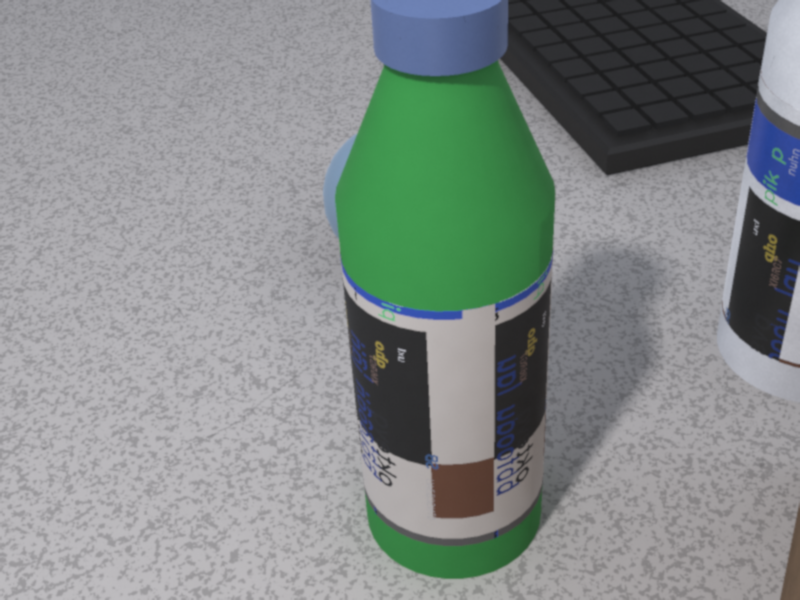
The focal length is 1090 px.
Estimate the real-world distance between point (491, 381) and the bottle at pixel (447, 292).
A. 0.058 m
B. 0.032 m
C. 0.106 m
Answer: B. 0.032 m
Estimate the real-world distance between point (249, 174) and point (484, 121).
A. 0.278 m
B. 0.556 m
Answer: A. 0.278 m
Estimate the real-world distance between point (710, 493) and point (528, 178).
A. 0.075 m
B. 0.267 m
C. 0.142 m
D. 0.503 m
Answer: C. 0.142 m
